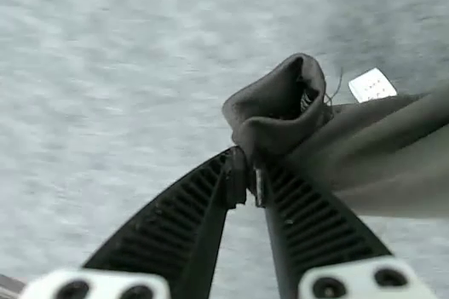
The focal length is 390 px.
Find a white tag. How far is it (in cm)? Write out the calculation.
Position in the image: (371, 86)
Edges: (355, 96), (387, 80)
Size in the image = sqrt((387 - 355)**2 + (96 - 80)**2) = 36 px
Actual size ~ 1.7 cm
Depth = focal length * actual size / size in the image = 390 * 1.7 / 36 = 18.4 cm
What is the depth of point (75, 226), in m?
0.223
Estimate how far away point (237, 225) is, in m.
0.218
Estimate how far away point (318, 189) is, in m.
0.106
